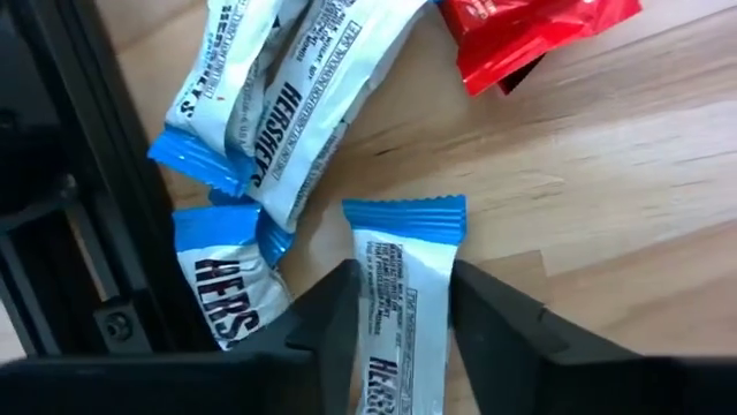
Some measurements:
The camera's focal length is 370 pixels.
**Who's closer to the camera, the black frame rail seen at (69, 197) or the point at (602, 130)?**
the point at (602, 130)

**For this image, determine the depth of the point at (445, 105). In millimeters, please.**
~99 millimeters

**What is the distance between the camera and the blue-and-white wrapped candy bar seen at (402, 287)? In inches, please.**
~3.7 inches

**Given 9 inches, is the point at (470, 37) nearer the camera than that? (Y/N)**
Y

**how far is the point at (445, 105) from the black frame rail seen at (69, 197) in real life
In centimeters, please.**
~11.4 centimeters

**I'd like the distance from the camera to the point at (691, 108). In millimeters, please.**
~85 millimeters

